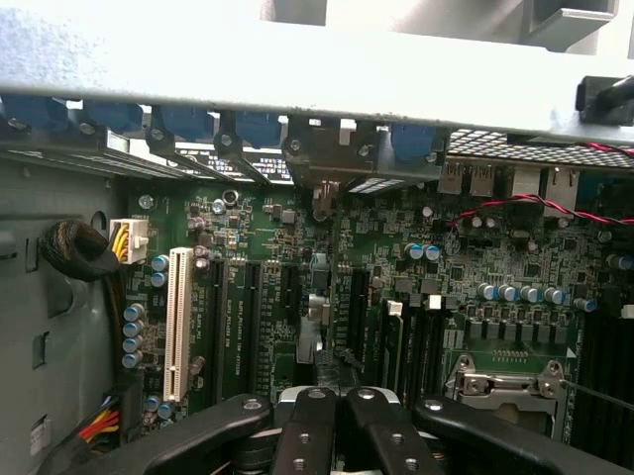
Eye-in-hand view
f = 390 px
extra camera distance the surface at 379,257 compared to the surface at 34,195 (cm) = 7.2
nearer of the surface at 345,325 and the surface at 140,446 = surface at 140,446
closer: the surface at 435,407 or the surface at 315,203 = surface at 435,407
range to the surface at 419,25 (cm) = 23.6
real distance the surface at 419,25 to the surface at 379,257 (cm) = 14.4
line length the surface at 315,203 to the surface at 435,407 (cm) = 11.9
